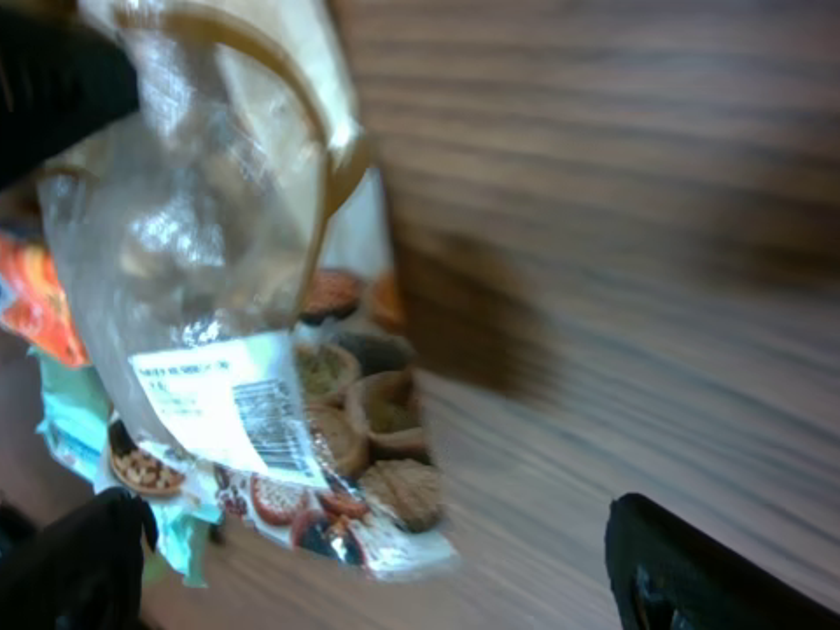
The arm's lateral step to align the jaws with the label at pixel [223, 406] is 4.7 centimetres to the left.
From the lens, the label at pixel [223, 406] is about 16.0 centimetres away.
